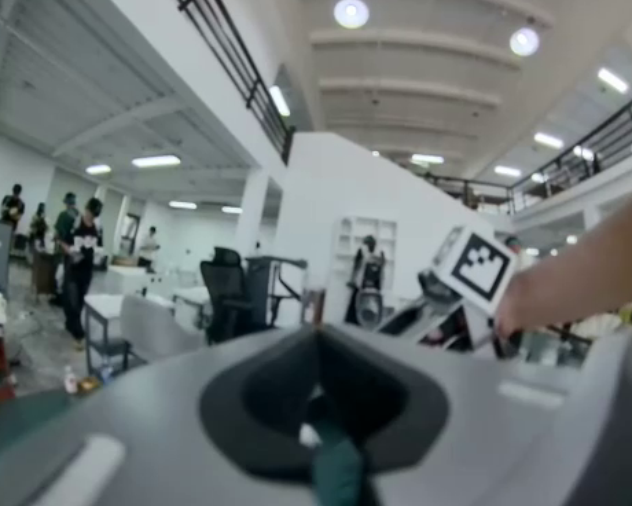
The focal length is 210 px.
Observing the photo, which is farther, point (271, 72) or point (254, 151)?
point (271, 72)

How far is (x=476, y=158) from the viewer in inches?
236.69

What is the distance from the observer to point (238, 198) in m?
5.257

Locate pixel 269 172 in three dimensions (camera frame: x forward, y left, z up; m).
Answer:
(3.073, 0.736, 1.268)

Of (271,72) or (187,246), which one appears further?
(187,246)

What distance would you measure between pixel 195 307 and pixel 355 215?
2658 mm

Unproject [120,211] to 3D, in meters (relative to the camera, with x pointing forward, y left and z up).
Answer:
(4.644, 5.768, 1.044)

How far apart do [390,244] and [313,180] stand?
1761 millimetres

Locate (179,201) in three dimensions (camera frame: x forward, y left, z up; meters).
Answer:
(5.091, 3.875, 1.368)

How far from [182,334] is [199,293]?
5.406 feet

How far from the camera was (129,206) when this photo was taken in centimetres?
486.9

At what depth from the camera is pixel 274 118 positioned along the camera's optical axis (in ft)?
10.426

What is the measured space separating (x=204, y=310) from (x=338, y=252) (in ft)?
6.943

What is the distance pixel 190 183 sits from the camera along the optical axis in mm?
4354

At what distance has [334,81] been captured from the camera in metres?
4.700

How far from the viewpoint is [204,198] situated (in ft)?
17.474

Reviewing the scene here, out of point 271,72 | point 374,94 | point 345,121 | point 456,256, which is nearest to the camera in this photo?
point 456,256

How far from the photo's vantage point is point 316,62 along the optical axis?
4177 mm

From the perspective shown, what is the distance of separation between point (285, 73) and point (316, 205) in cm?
348.6

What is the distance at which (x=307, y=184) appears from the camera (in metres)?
3.636

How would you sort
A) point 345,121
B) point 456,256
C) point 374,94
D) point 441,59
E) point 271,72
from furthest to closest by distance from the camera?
point 345,121 > point 374,94 > point 441,59 > point 271,72 > point 456,256

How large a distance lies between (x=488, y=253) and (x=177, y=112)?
120.29 inches

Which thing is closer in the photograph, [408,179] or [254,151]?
[254,151]
